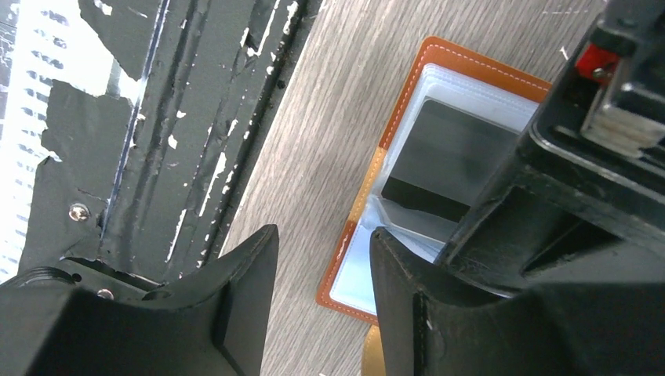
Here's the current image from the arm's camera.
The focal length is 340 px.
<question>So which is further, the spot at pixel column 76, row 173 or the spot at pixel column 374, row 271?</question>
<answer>That's the spot at pixel column 76, row 173.</answer>
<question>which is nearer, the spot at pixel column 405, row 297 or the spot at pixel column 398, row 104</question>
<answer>Pretty sure it's the spot at pixel column 405, row 297.</answer>
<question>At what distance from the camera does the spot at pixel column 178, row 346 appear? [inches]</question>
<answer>The camera is 2.1 inches from the spot at pixel column 178, row 346.</answer>
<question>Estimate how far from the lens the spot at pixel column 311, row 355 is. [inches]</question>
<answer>8.8 inches, roughly.</answer>
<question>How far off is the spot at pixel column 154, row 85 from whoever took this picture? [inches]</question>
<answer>Its depth is about 6.9 inches.</answer>
